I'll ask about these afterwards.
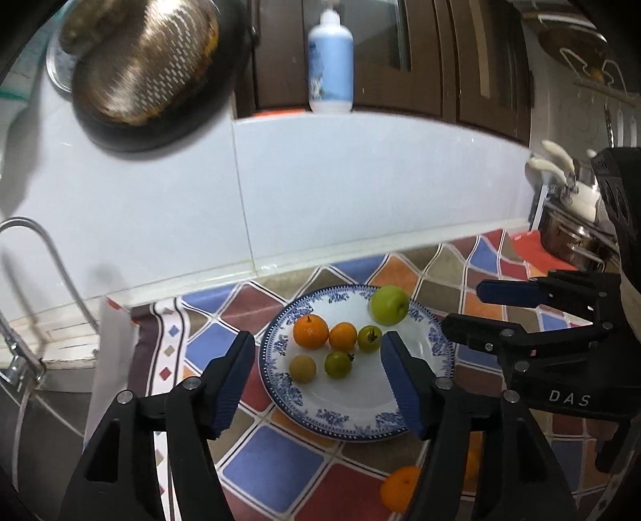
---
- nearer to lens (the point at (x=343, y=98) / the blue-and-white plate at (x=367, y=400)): The blue-and-white plate at (x=367, y=400)
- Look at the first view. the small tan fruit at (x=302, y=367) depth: 230 millimeters
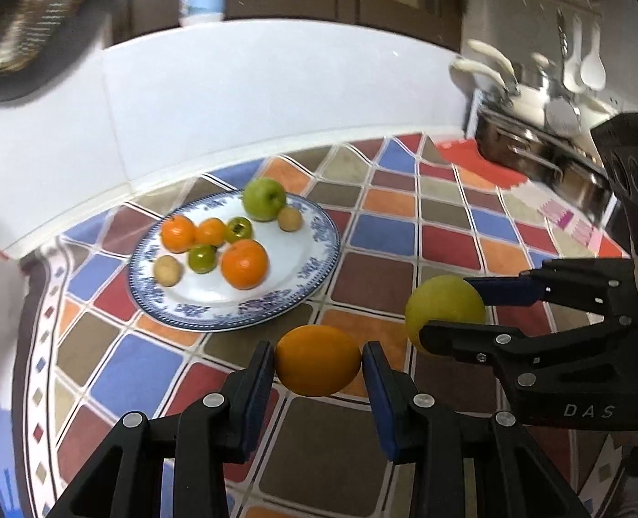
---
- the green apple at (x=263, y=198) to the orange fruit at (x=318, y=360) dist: 219 millimeters
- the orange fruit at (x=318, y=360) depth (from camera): 106 millimeters
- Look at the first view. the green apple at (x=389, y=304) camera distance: 277 millimeters
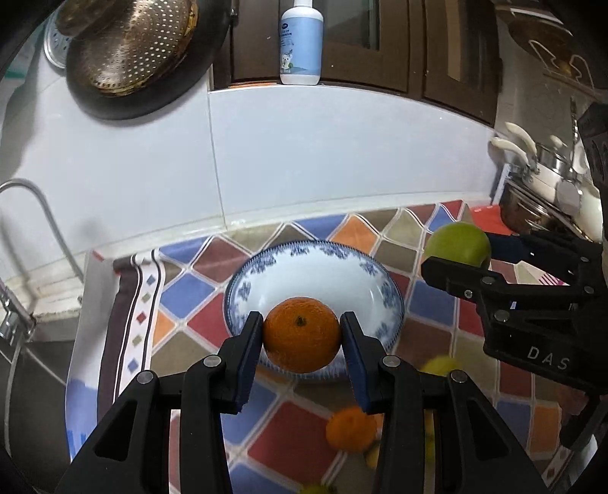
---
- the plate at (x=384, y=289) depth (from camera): 289 millimeters
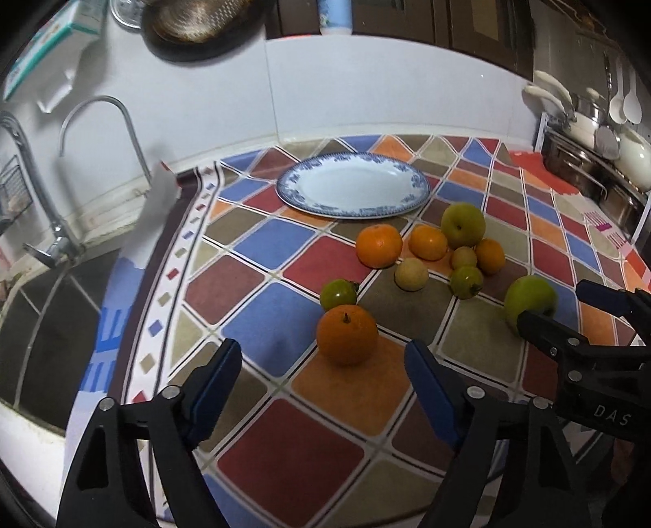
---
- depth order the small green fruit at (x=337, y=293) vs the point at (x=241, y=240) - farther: The point at (x=241, y=240)
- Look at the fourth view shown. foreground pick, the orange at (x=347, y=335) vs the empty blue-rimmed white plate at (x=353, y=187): The orange
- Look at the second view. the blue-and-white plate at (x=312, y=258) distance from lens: 253 millimeters
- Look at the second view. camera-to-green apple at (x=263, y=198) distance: 289 millimeters
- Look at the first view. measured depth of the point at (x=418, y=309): 303 millimeters
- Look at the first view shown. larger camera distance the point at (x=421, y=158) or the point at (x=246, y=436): The point at (x=421, y=158)
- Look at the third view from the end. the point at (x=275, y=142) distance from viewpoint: 386 millimeters
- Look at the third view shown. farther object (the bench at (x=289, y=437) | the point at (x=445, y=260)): The bench at (x=289, y=437)
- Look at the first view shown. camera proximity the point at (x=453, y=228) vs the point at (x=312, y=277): The point at (x=312, y=277)
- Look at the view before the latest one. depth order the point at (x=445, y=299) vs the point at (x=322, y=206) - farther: The point at (x=322, y=206)
